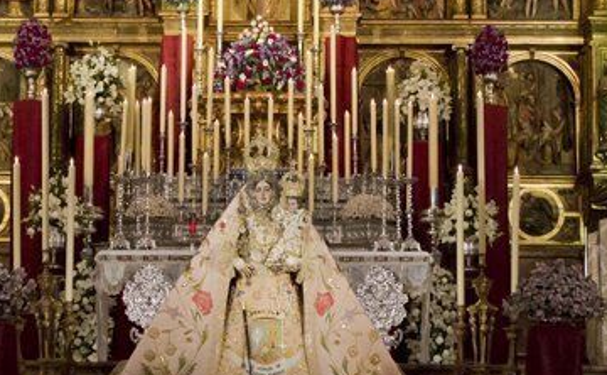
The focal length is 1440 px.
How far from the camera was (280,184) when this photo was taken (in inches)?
420

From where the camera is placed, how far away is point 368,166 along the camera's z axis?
46.9 feet

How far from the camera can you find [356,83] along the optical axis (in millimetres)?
14477

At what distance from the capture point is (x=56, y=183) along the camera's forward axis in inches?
506

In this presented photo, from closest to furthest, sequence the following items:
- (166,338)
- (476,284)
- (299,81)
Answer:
(166,338)
(476,284)
(299,81)

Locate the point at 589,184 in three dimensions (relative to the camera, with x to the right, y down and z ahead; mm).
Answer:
(2834, -24, 14345)

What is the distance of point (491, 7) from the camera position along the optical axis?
50.0 ft

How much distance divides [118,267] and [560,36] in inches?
257

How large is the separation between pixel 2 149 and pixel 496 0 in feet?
17.7

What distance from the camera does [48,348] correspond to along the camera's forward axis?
8.74 metres

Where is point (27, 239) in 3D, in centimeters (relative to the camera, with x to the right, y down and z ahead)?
(-251, 47, 1307)

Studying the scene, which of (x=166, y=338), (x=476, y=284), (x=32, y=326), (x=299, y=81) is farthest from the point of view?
(x=299, y=81)

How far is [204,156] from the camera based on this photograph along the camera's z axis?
10715 millimetres

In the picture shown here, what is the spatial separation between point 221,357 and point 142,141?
457 cm

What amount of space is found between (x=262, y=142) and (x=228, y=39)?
2.93m

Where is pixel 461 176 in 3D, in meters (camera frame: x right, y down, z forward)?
(1.02, -0.07, 9.39)

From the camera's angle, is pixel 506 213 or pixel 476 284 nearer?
pixel 476 284

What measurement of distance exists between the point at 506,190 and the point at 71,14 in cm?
510

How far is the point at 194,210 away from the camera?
11.5 metres

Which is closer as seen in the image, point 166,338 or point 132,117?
point 166,338

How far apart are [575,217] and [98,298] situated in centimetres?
615

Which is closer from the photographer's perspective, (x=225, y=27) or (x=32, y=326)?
(x=32, y=326)

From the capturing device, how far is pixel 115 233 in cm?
1198
